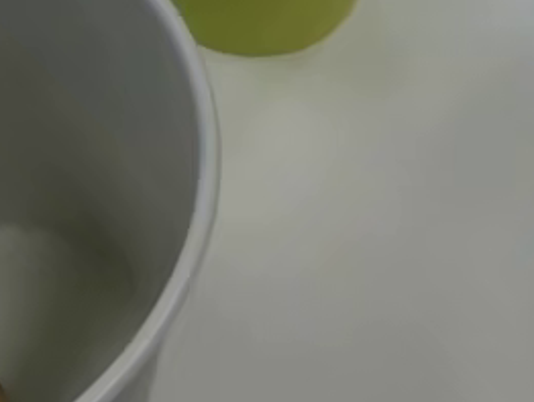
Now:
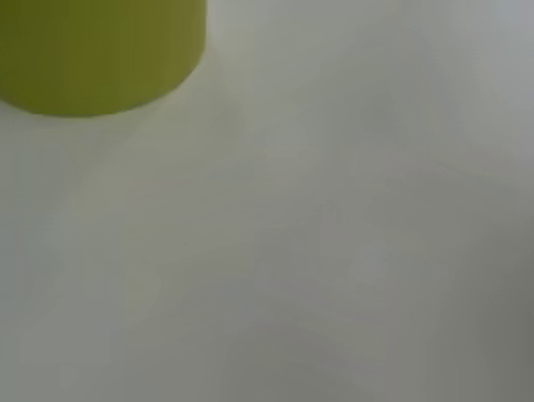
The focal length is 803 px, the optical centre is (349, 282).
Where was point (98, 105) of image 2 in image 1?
[264, 45]
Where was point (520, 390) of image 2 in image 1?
out of view
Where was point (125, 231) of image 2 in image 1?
[292, 189]
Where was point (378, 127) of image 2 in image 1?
[521, 103]
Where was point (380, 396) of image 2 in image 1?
[511, 381]
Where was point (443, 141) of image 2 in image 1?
out of view
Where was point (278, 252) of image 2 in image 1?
[429, 228]
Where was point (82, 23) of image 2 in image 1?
out of view
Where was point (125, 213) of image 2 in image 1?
[291, 169]
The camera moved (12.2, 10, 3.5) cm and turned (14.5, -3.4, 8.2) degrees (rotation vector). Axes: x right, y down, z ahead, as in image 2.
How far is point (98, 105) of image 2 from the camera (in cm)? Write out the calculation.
Match in image 1: (264, 45)
Lens distortion: small
Without the rotation = (264, 45) rotated by (-14.5, 3.4, -8.2) degrees = (297, 265)
Shift in x = 297 - 98 = 199 px
Pixels from centre = 297 - 349 = -52 px
Depth = (focal length · move right - pixels from centre · move ahead) / shift = (803 · 12.2 - (-52) · 3.5) / 199 = (9796.6 - (-182)) / 199 = 9978.6 / 199 = 50.1 cm
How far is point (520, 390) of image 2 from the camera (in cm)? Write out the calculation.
Match in image 1: out of view, so can't triangulate
Depth ≈ 40.8 cm
